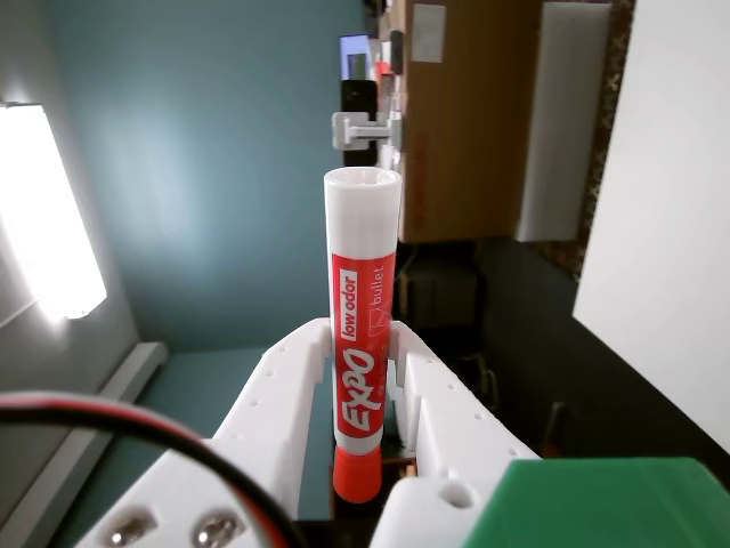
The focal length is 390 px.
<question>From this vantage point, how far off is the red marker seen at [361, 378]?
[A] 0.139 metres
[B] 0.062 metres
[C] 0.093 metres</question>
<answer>A</answer>
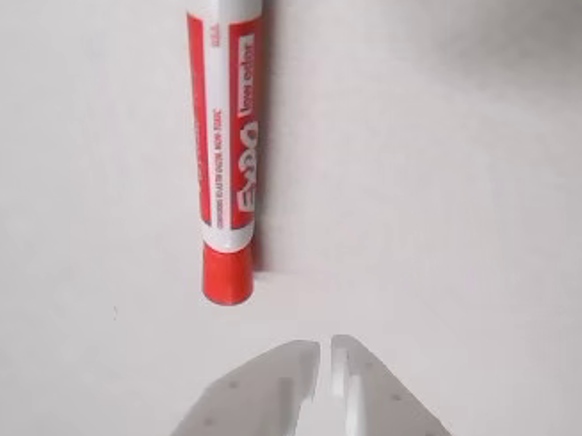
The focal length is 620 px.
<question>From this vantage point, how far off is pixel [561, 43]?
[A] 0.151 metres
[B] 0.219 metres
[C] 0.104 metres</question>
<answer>A</answer>
